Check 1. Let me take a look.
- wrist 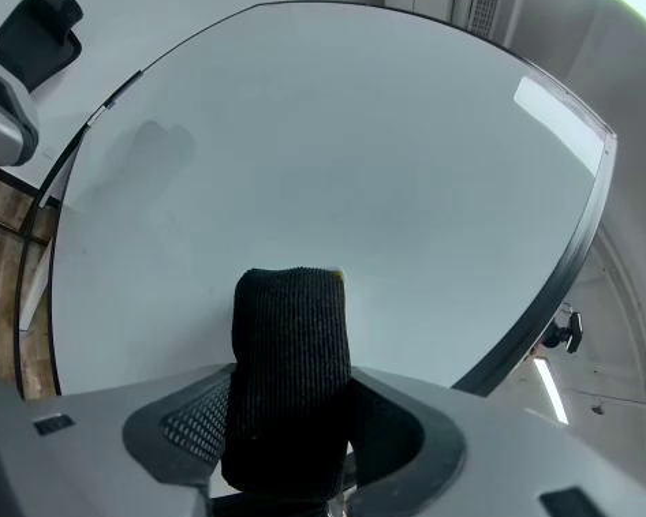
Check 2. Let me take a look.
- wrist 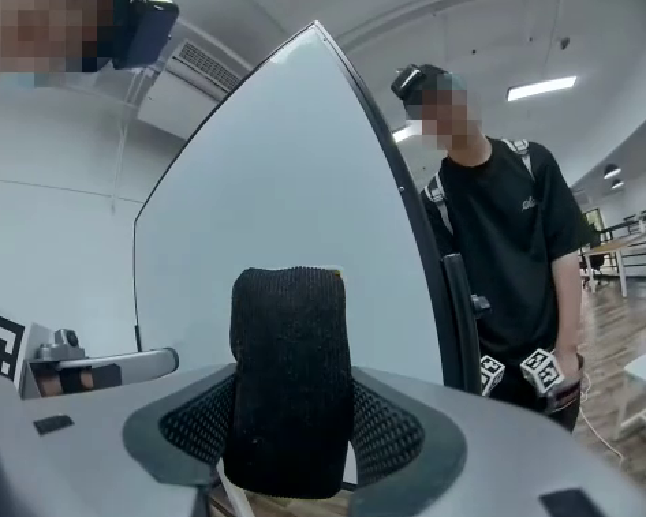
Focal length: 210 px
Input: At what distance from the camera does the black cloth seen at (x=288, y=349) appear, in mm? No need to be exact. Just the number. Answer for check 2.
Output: 88
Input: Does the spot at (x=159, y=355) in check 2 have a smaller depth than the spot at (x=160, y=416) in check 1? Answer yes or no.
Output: no
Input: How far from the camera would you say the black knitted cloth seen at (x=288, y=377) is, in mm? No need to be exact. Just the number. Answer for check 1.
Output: 88
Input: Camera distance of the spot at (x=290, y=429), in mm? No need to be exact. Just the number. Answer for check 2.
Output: 80
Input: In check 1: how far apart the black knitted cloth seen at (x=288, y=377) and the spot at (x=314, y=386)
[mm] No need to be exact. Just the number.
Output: 13
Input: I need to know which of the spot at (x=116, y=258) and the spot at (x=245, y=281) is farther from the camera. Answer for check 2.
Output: spot at (x=116, y=258)
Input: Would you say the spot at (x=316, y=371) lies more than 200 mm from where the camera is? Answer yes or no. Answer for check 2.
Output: no
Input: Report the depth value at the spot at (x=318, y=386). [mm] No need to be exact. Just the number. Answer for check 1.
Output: 87
